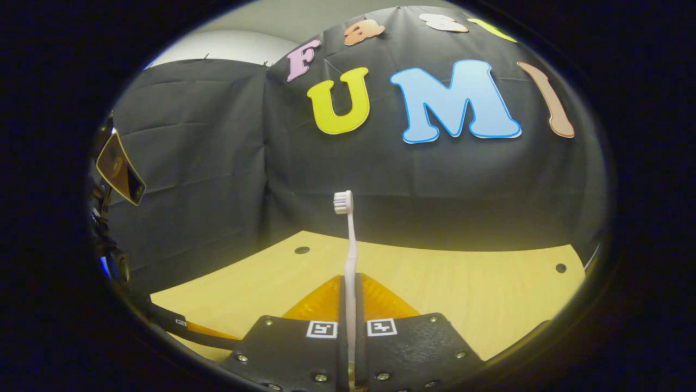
Operator: How much distance separates the camera from the surface at (470,193) in inches? Reply in plain English.
Robot: 15.6 inches.
Operator: The surface at (238,253) and the surface at (285,280): which of them is farther from the lens? Reply in plain English.
Robot: The surface at (238,253) sits farther back.
Operator: Is it more than 30 inches from the camera to the surface at (489,153)? (Y/N)
Robot: N
Operator: Given 10 inches, is the surface at (427,120) nearer the camera than that? (Y/N)
Robot: N
Operator: How far is the surface at (439,232) from where the picture was taken in inches? Reply in plain English.
Robot: The camera is 18.9 inches from the surface at (439,232).
Operator: depth of the surface at (249,251)
I need it in inches. Reply in plain English.
Robot: I'd estimate 30.5 inches.
Operator: need distance the surface at (238,253) to the surface at (249,251)
I need it in inches. Reply in plain English.
Robot: Roughly 2.5 inches in a straight line.
